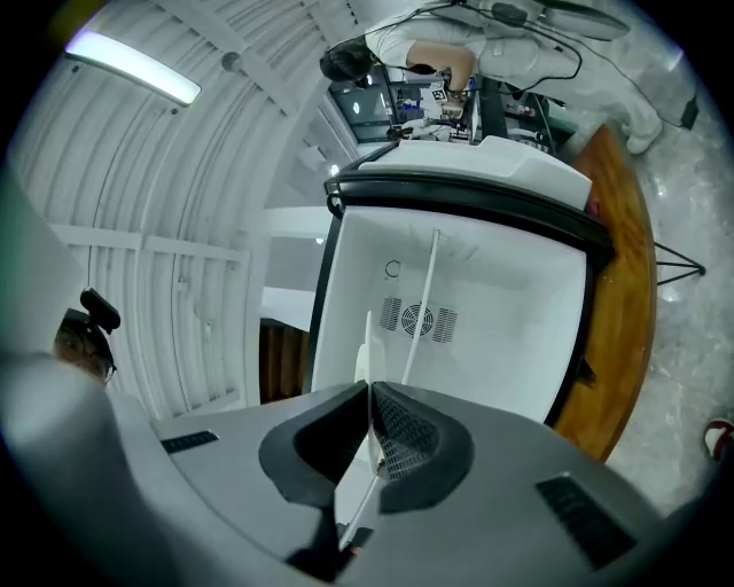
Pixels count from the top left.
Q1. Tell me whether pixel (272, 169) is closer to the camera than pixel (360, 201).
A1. no

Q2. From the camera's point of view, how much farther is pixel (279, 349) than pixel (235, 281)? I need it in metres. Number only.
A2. 0.8

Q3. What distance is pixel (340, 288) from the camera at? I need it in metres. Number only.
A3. 0.4

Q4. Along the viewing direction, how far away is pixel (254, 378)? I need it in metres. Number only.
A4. 2.3

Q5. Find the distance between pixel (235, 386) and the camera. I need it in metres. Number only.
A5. 2.1

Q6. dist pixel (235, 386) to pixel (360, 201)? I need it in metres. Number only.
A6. 3.1

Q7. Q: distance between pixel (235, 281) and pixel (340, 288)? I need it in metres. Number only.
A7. 2.3

